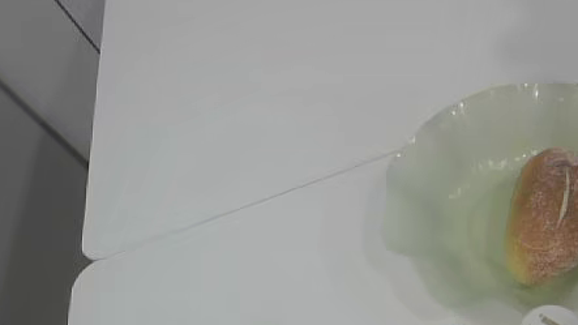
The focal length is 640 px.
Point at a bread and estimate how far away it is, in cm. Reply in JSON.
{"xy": [557, 222], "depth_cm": 45.5}
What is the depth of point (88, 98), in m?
1.257
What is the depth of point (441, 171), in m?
0.557
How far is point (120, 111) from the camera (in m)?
0.817
